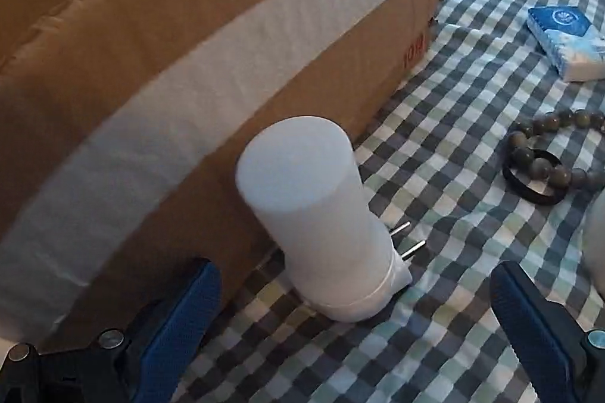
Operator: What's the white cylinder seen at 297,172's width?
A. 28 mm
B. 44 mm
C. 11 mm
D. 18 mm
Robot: A
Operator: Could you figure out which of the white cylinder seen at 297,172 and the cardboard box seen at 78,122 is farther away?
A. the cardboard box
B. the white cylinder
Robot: B
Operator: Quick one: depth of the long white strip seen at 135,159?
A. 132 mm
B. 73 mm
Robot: B
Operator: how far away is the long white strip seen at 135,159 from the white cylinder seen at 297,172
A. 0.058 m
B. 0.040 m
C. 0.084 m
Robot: B
